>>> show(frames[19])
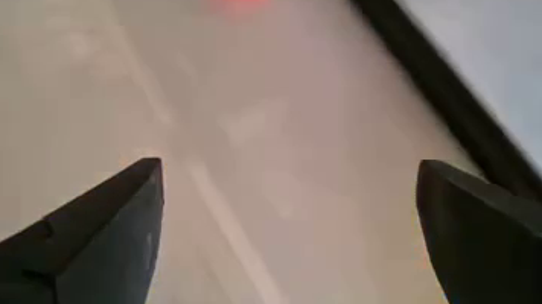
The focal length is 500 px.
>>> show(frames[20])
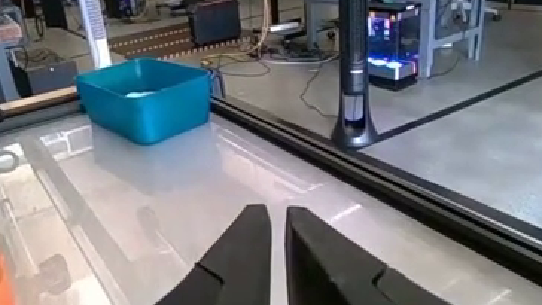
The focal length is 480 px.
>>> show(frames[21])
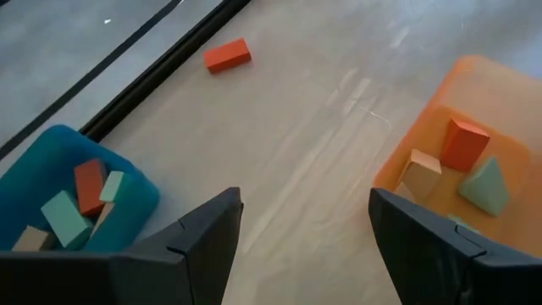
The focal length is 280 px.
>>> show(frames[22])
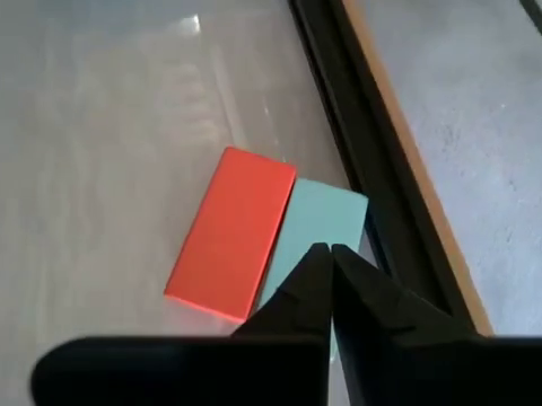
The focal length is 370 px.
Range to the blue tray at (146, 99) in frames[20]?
~572 mm.
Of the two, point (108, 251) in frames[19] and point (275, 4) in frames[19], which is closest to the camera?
Point (108, 251) in frames[19].
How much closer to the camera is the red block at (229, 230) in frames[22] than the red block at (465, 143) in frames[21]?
145 mm.
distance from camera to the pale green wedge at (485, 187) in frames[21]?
~250 mm.
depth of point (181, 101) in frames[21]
~364 mm.
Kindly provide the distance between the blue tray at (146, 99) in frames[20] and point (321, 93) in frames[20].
~2647 mm.
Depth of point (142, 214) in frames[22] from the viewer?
~149 mm.
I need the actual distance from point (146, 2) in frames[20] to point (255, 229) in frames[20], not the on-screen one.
~4826 mm.
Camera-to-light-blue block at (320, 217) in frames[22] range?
~134 mm.
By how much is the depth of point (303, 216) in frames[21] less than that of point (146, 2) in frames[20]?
4251 mm.
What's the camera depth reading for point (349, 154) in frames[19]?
~294 mm.
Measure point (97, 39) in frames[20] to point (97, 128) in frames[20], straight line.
~3187 mm.
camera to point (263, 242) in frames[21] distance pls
~281 mm.
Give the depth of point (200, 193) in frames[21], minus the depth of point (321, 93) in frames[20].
-2849 mm.
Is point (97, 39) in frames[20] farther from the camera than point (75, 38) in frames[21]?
Yes.
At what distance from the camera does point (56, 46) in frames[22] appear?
~177 mm.
